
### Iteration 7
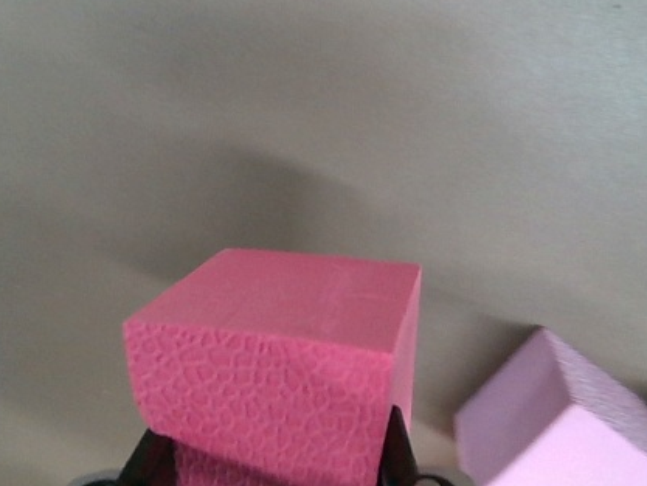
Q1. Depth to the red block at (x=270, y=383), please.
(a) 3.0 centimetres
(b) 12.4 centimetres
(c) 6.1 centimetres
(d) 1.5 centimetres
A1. (b) 12.4 centimetres

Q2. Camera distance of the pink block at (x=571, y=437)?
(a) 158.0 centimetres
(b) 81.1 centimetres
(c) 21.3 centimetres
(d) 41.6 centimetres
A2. (c) 21.3 centimetres

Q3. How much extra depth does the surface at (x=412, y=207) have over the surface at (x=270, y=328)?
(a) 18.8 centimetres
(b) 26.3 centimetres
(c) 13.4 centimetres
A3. (c) 13.4 centimetres


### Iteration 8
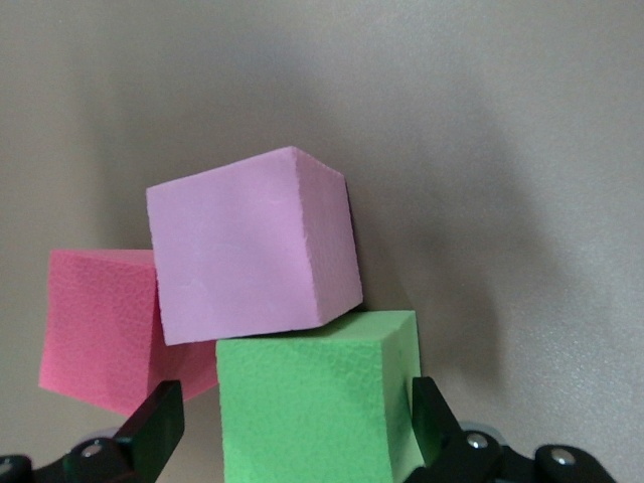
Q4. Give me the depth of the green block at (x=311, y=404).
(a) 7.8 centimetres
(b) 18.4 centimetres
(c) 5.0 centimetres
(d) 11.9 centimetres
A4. (d) 11.9 centimetres

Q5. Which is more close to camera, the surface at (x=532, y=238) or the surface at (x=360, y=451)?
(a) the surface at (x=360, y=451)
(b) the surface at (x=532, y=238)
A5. (a) the surface at (x=360, y=451)

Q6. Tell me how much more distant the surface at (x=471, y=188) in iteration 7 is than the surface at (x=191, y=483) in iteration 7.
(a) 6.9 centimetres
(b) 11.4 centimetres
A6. (b) 11.4 centimetres

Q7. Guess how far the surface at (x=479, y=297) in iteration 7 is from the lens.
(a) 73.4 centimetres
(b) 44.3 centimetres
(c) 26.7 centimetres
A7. (c) 26.7 centimetres

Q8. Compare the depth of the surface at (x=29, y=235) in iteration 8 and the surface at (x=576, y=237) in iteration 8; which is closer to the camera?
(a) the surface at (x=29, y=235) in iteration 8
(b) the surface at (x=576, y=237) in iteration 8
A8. (b) the surface at (x=576, y=237) in iteration 8

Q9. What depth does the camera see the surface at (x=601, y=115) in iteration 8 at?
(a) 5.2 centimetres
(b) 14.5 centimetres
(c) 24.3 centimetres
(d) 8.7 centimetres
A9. (b) 14.5 centimetres

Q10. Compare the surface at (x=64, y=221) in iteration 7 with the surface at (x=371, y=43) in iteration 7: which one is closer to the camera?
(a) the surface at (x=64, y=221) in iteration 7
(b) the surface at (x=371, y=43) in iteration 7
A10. (b) the surface at (x=371, y=43) in iteration 7

